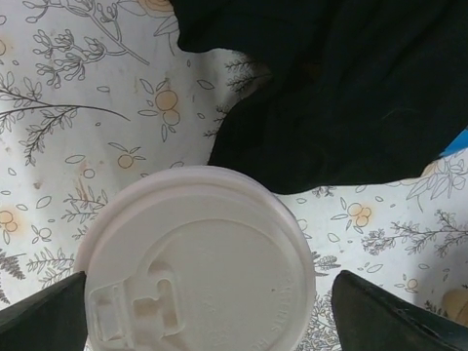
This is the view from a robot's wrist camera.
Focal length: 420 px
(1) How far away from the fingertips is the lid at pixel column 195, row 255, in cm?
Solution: 1.3cm
